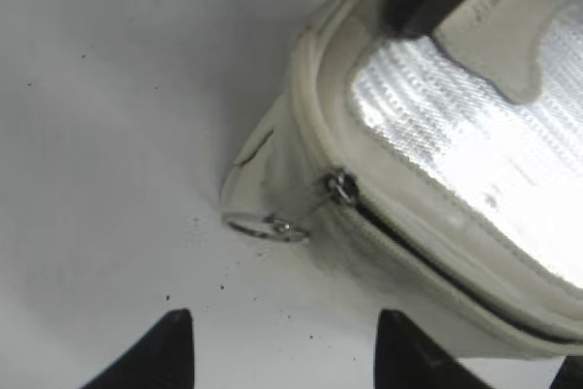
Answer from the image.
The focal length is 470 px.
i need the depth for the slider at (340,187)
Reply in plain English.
About 0.129 m from the camera.
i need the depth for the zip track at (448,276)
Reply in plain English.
About 0.133 m from the camera.
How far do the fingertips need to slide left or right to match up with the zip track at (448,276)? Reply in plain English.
0.046 m to the right.
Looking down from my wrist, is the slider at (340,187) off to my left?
No
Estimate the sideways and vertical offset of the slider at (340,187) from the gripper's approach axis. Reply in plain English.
The gripper should go 0.015 m to the right and 0.037 m up.
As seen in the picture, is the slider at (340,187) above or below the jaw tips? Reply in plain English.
The slider at (340,187) appears above the jaw tips in the picture.
